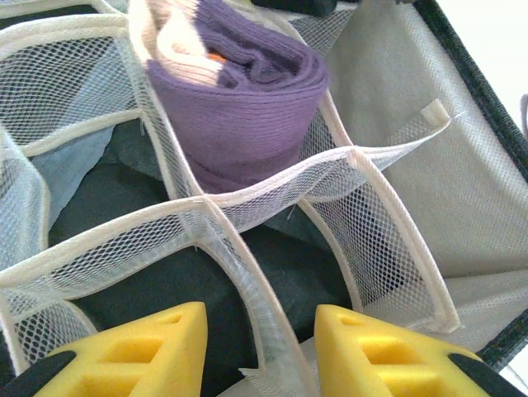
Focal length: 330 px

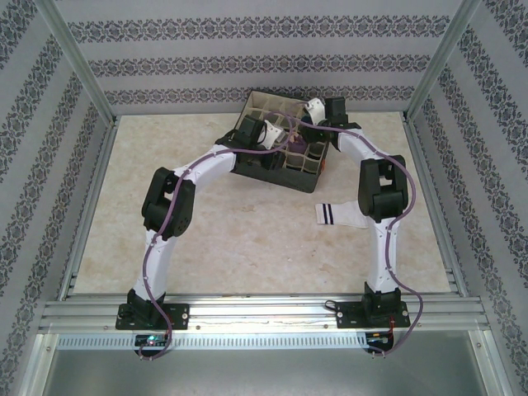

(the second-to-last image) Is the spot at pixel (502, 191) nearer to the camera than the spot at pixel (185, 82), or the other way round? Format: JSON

{"value": "spot at pixel (185, 82)"}

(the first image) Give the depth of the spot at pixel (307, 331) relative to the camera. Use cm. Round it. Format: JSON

{"value_cm": 18}

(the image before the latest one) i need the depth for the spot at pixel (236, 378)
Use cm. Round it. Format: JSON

{"value_cm": 16}

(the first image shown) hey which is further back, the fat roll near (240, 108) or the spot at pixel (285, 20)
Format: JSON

{"value": "spot at pixel (285, 20)"}

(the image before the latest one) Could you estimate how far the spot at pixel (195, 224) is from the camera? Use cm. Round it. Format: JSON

{"value_cm": 13}

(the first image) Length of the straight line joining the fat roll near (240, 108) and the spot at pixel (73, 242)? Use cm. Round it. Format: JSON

{"value_cm": 7}

